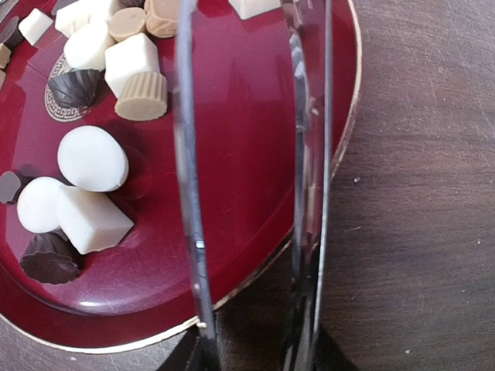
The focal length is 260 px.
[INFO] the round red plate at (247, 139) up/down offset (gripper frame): Up: 6.0 cm.
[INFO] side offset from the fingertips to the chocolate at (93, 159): Left: 6.9 cm.
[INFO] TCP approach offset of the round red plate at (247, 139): 4.6 cm.
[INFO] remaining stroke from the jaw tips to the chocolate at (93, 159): 3.1 cm.
